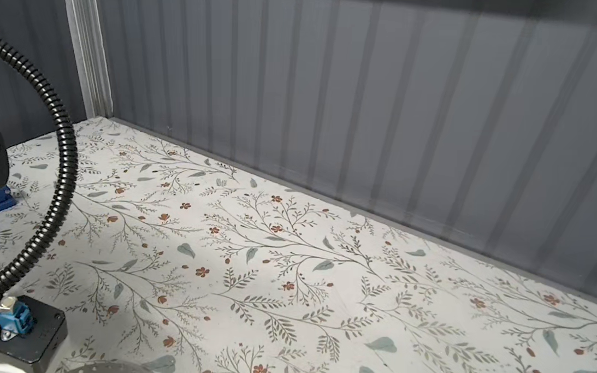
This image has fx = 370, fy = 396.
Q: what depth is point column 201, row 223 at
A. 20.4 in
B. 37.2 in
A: A. 20.4 in
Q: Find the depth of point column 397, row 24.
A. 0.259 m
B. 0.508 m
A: B. 0.508 m
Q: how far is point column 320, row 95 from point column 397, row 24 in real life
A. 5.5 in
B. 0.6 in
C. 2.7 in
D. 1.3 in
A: A. 5.5 in
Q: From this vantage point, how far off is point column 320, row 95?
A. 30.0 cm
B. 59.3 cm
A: B. 59.3 cm
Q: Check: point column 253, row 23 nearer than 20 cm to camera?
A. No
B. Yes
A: A. No
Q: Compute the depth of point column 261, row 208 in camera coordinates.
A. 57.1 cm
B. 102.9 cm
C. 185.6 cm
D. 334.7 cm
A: A. 57.1 cm
